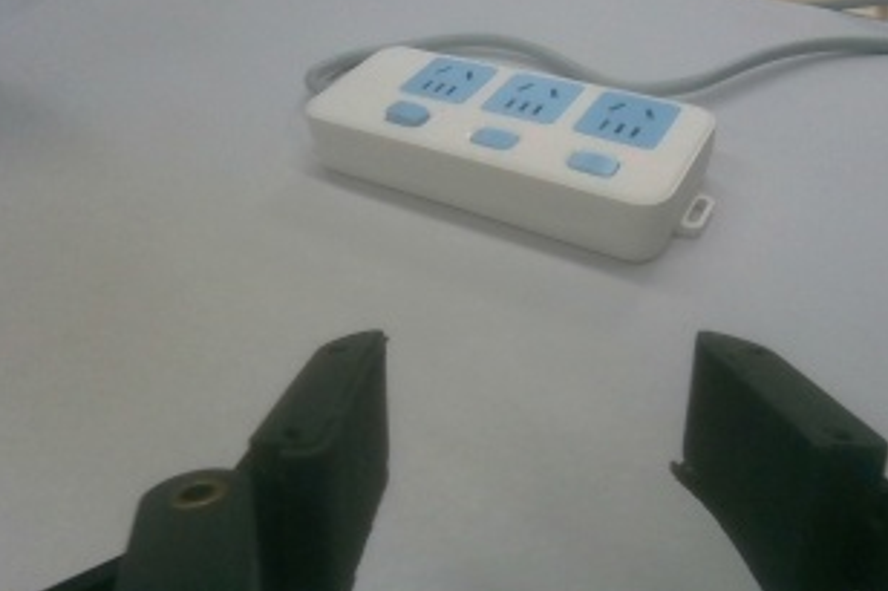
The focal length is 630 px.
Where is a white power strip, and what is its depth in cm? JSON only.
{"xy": [566, 157], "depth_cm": 23.4}
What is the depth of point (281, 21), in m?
0.40
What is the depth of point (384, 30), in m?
0.38
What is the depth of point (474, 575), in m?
0.17
